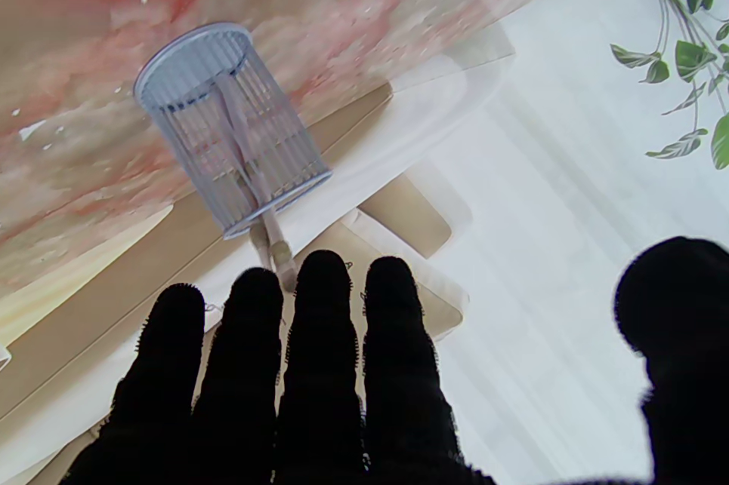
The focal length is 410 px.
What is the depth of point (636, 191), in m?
0.733
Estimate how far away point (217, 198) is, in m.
0.239
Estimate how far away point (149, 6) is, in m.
0.185
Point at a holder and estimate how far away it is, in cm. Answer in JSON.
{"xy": [231, 128], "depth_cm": 25.7}
